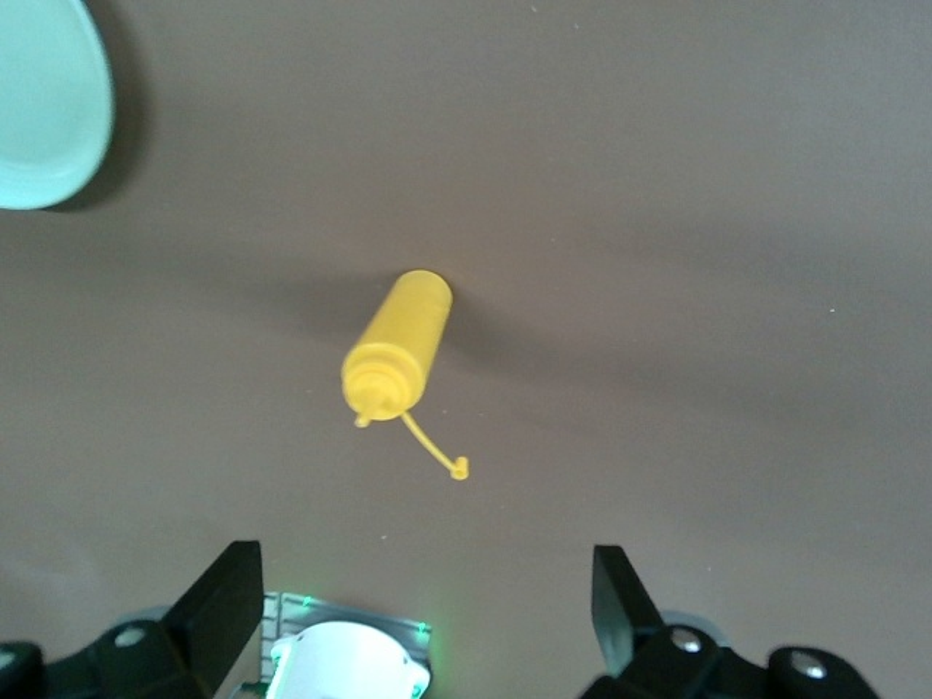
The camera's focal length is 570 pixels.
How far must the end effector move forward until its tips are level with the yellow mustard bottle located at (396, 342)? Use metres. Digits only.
0.169
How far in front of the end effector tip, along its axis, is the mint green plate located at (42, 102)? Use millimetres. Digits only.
266
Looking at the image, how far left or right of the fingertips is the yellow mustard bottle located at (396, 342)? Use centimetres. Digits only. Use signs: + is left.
3.0
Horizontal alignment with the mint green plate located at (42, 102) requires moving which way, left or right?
left
